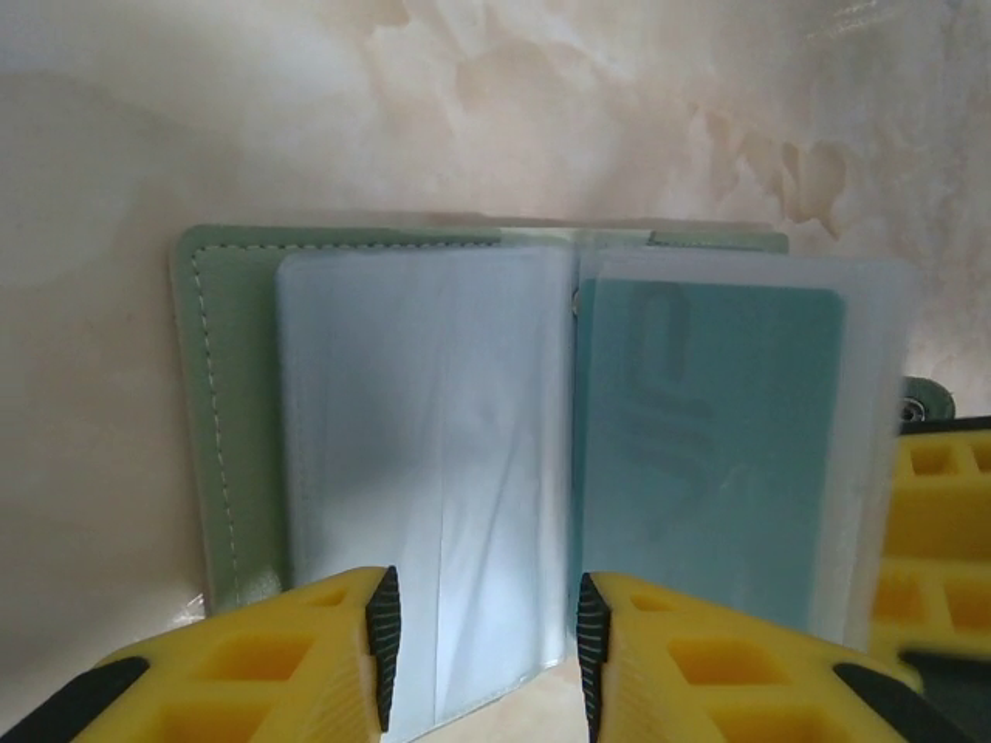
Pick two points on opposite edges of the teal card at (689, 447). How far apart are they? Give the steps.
Real size ≈ 5.1 cm
Edges: (575, 437), (828, 460)
Size in the image = √((828 - 575)² + (460 - 437)²) = 254 px
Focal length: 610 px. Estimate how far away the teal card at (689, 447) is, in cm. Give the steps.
Distance = focal length · real size / size in the image = 610 · 5.1 / 254 = 12.2 cm
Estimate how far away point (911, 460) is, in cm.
12.9
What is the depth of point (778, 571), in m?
0.107
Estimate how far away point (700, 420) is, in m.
0.117
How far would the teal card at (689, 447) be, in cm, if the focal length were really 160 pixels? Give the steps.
Distance = focal length · real size / size in the image = 160 · 5.1 / 254 = 3.2 cm
